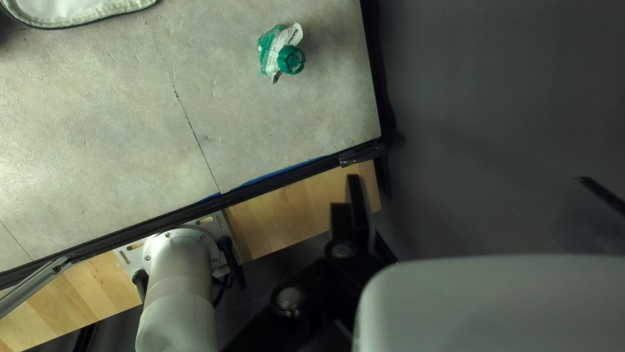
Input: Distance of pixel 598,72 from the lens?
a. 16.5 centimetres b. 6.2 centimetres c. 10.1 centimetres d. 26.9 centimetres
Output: d. 26.9 centimetres
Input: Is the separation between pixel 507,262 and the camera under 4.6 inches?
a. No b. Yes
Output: b. Yes
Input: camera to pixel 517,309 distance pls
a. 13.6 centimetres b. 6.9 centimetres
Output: b. 6.9 centimetres
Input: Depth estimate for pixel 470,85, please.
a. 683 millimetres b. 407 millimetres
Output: b. 407 millimetres
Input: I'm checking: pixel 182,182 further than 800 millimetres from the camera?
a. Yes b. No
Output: b. No
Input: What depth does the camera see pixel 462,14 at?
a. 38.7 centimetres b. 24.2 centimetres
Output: a. 38.7 centimetres
